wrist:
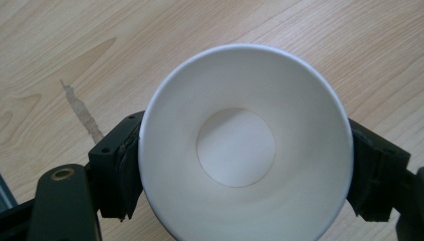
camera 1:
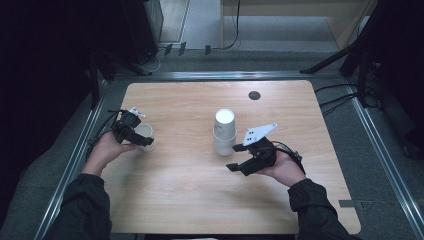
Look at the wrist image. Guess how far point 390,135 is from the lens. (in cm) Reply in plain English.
Around 14.8 centimeters.

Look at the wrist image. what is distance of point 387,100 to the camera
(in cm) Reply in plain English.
It's about 15.1 centimeters away.

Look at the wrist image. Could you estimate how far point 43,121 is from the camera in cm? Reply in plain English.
Point 43,121 sits about 16.1 centimeters away.

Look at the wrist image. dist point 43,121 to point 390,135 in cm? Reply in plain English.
Around 25.0 centimeters, point to point.

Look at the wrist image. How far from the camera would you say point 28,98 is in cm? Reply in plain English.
It's about 16.4 centimeters away.

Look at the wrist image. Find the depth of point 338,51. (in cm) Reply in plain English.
Maybe 15.7 centimeters.

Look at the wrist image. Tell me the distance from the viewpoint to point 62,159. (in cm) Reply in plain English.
15.7 centimeters.

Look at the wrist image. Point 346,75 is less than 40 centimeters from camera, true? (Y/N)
Y

